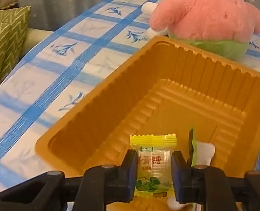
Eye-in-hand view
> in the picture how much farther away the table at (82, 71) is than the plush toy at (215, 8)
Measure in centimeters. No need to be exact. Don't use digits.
Eight centimetres
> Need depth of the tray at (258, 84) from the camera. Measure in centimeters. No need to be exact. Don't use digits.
Thirty-three centimetres
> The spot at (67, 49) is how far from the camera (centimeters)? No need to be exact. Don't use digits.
Fifty centimetres
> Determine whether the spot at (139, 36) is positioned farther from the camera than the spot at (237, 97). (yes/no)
Yes
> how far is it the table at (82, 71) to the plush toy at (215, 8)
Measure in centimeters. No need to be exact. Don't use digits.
Twenty-six centimetres
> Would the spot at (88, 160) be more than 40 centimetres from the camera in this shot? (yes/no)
No
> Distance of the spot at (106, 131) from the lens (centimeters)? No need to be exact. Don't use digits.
Thirty-four centimetres
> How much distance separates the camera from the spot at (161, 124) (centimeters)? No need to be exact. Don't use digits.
Thirty-five centimetres
